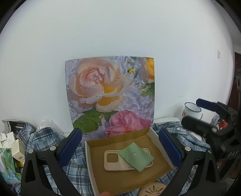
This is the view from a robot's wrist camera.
Is the surface at column 145, row 119 at less than 70cm from the camera?

Yes

Find the distance between the floral panel located at column 111, row 96 and the cream phone case located at column 111, row 158. Measure in centimeters.

A straight line from the floral panel located at column 111, row 96 to the cream phone case located at column 111, row 158 would be 19.6cm long.

From this vantage point, how far off is the floral panel located at column 111, row 96 in centimeters?

The z-distance from the camera to the floral panel located at column 111, row 96 is 28.6cm.

How far into the scene is the cream phone case located at column 111, row 158, counting from the camera in centimeters?

Measured from the camera, the cream phone case located at column 111, row 158 is 24.9cm away.

